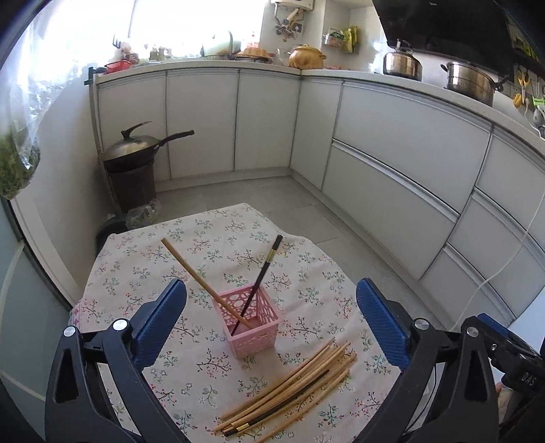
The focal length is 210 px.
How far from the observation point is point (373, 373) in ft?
0.861

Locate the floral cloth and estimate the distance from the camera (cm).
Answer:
(143, 273), 38.6 cm

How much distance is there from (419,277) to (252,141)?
115.5cm

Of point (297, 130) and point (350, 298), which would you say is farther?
point (297, 130)

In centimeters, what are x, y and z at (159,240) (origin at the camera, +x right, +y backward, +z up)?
(-28.3, -46.9, -4.3)

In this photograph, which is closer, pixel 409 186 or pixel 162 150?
pixel 409 186

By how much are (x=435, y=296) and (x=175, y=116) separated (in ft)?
4.820

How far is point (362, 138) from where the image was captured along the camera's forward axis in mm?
815

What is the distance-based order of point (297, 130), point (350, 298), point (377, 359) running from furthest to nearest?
point (297, 130) > point (350, 298) > point (377, 359)

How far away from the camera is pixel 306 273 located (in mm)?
446

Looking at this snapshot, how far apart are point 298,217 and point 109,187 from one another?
952mm

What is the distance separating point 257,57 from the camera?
1.034m

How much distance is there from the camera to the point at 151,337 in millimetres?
68

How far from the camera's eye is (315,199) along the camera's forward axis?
1.288m

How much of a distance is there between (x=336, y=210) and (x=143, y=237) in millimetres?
958

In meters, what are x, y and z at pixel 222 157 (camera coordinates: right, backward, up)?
(-0.306, -1.213, 0.398)

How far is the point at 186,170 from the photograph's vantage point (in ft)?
3.818

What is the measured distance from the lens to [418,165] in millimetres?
600
